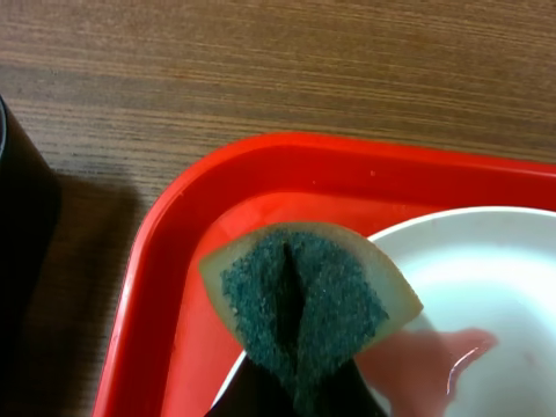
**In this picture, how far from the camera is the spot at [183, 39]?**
The camera is 158 mm from the spot at [183, 39].

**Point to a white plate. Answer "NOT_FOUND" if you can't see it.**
[533, 289]

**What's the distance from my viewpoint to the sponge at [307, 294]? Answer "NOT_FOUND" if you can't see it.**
Approximately 74 mm.

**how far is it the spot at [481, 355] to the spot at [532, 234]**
Approximately 43 mm.

